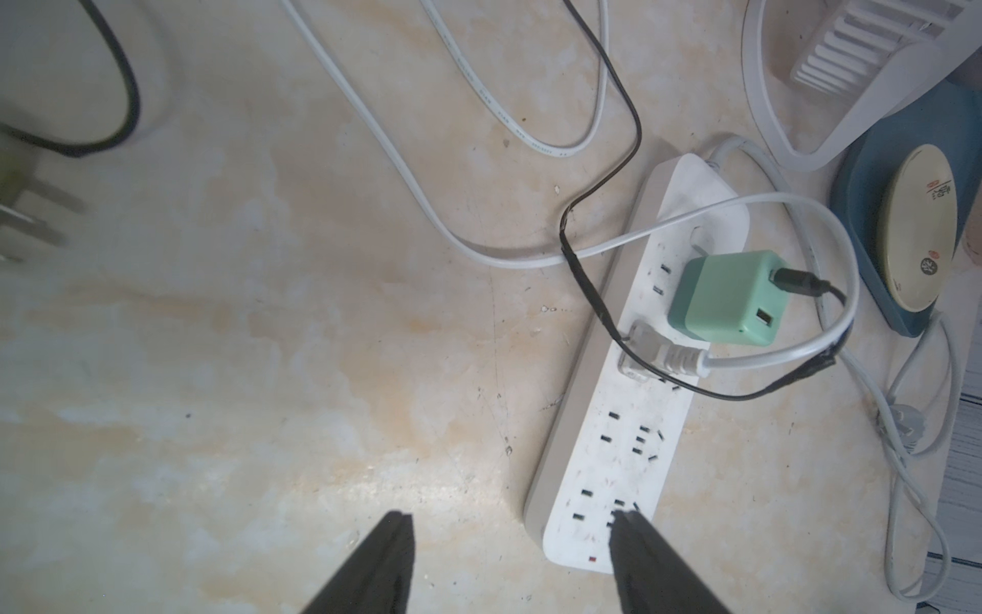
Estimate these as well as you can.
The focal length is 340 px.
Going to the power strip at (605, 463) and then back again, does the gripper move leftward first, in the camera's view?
no
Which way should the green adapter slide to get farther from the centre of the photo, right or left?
right
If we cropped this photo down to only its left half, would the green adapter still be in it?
no
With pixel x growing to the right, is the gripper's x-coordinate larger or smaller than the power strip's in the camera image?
smaller
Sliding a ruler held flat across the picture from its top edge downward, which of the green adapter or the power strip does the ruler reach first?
the green adapter
